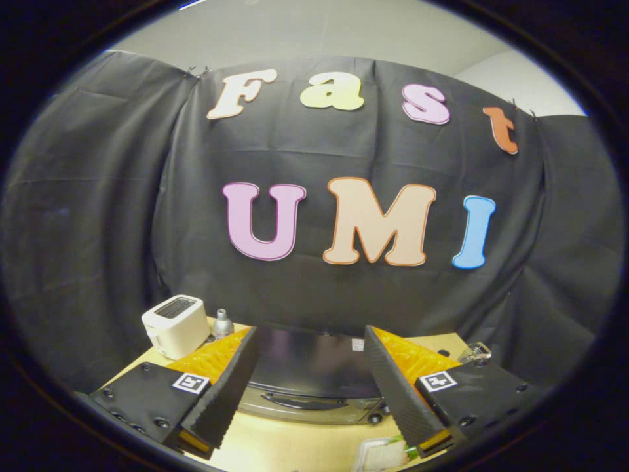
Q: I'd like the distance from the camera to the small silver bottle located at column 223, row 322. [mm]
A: 500 mm or so.
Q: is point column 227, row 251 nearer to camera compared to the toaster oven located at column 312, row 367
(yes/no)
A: No.
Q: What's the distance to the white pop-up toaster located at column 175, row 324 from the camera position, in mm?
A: Close to 439 mm.
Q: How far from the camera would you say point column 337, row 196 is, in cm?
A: 65 cm or so.
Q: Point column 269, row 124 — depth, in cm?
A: It's 67 cm away.
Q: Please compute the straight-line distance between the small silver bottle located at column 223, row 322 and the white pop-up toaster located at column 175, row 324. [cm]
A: I get 14 cm.
